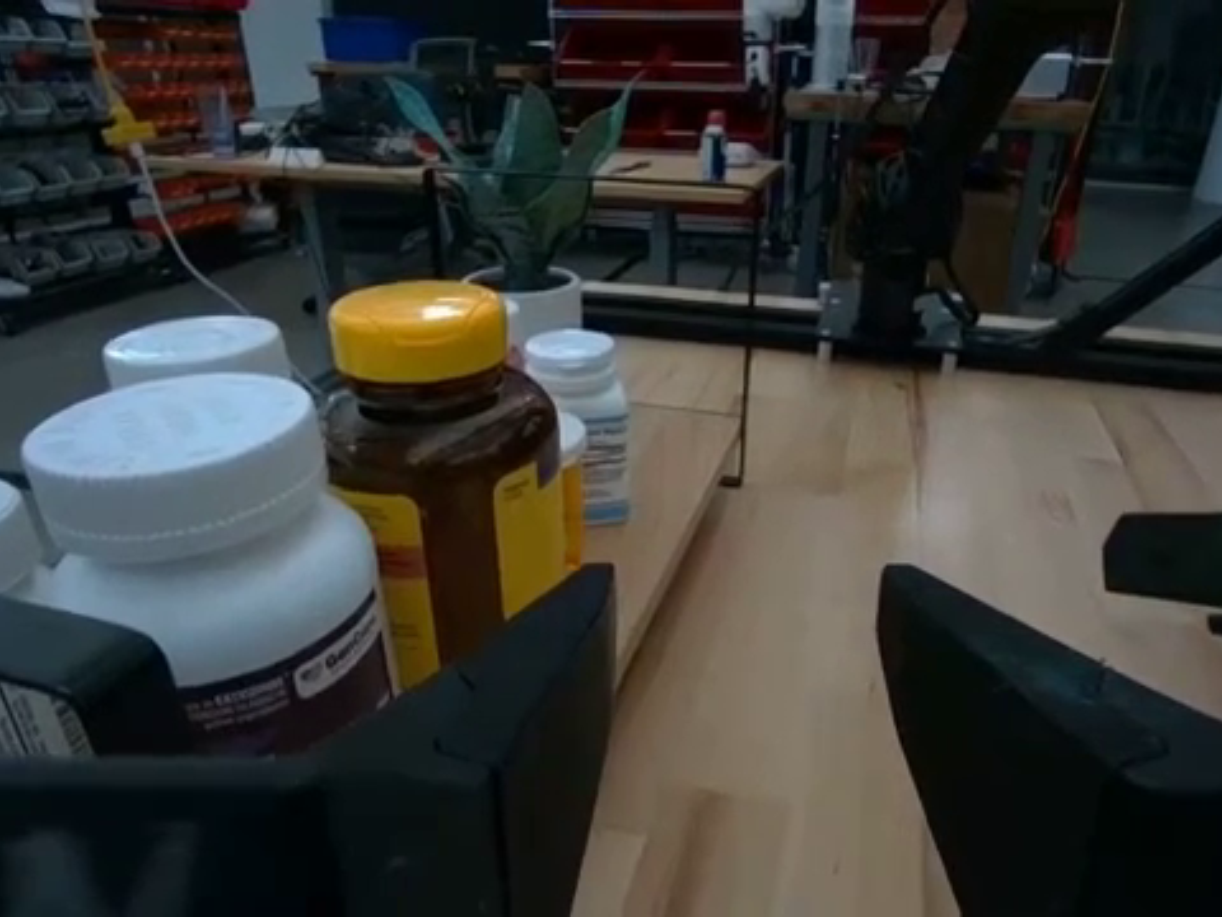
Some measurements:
In camera-relative terms, what left/right, up/down and forward/back movement carries the small white bottle located at (220,556) to the position of the yellow cap located at (418,332)? Measure in inches. Roughly is fine.

Right: 1 inch, then up: 2 inches, then forward: 2 inches.

The yellow cap located at (418,332) wider than 3.9 inches? (Y/N)

N.

